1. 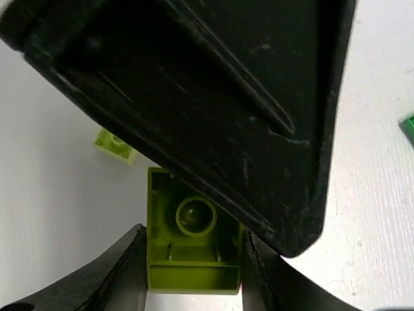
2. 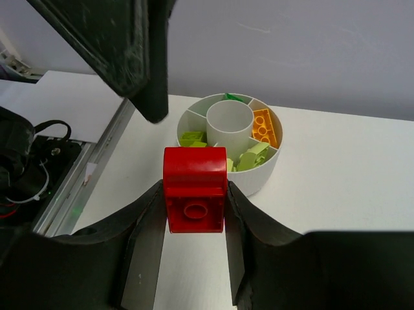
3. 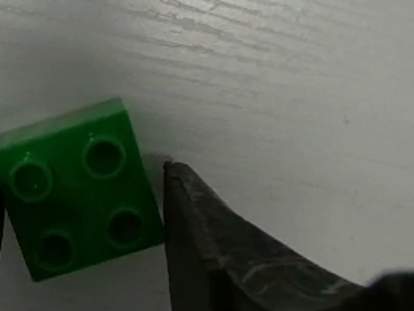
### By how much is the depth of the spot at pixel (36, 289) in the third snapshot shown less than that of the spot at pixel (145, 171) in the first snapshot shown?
18.9 centimeters

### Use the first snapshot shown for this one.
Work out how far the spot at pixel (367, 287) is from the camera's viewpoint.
32.4 centimeters

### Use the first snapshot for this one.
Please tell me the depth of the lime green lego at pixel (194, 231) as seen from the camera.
13.2 centimeters

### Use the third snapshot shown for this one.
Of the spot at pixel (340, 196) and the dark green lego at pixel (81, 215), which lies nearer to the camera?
The dark green lego at pixel (81, 215)

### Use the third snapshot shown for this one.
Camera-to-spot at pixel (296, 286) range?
7.9 centimeters

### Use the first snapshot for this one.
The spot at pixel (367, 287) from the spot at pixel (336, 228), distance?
5.3 centimeters

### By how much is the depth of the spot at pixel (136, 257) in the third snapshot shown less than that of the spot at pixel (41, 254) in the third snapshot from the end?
16.7 centimeters

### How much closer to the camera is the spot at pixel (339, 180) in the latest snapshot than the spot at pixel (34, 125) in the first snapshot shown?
18.9 centimeters

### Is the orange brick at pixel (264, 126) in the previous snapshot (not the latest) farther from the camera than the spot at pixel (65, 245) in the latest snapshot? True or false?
True

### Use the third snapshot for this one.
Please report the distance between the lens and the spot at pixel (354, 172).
16.3 centimeters

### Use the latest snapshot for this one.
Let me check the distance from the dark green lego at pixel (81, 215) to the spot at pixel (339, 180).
6.7 centimeters

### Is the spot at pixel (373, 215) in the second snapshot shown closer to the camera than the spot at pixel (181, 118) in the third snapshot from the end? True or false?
False

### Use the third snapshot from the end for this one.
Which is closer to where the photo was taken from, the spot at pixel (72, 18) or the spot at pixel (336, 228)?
The spot at pixel (72, 18)

